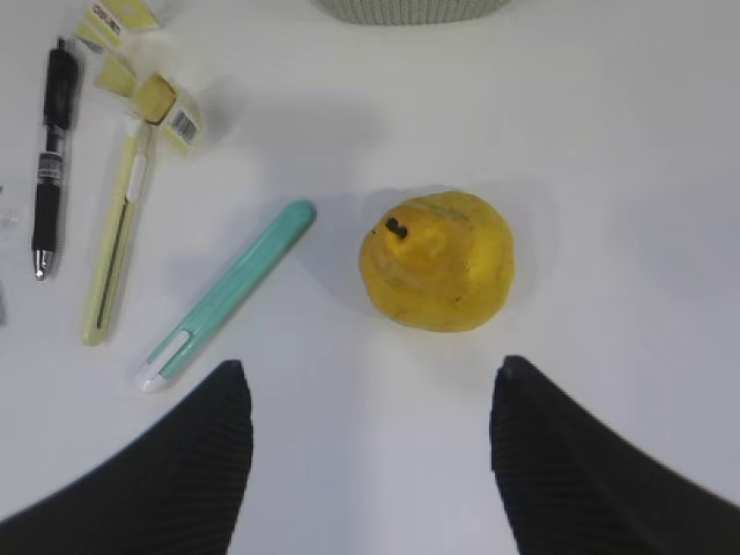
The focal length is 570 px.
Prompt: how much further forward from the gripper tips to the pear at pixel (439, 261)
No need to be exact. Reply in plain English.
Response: The approach-axis offset between the TCP and the pear at pixel (439, 261) is 11 cm.

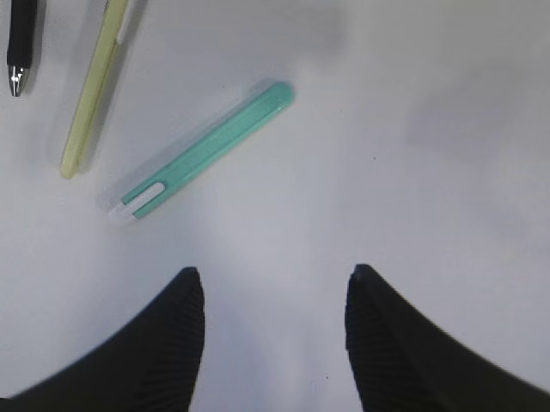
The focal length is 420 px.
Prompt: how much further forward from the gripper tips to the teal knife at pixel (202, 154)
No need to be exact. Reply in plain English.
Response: The approach-axis offset between the TCP and the teal knife at pixel (202, 154) is 13 cm.

